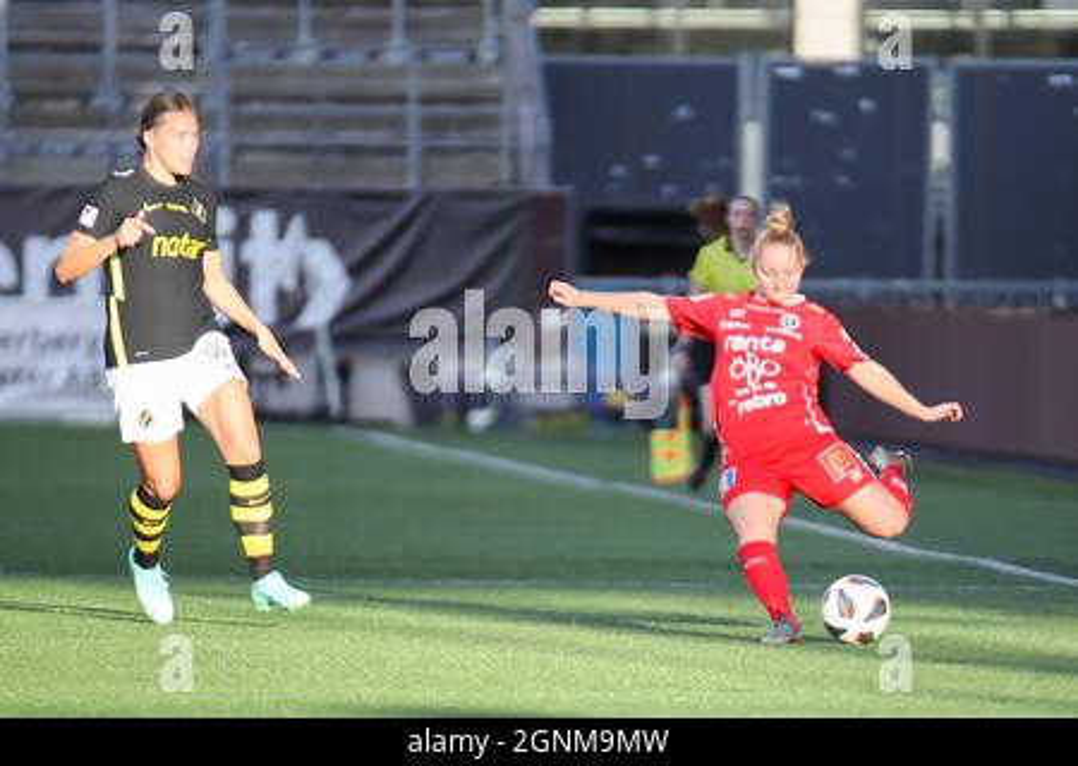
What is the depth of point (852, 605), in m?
11.930
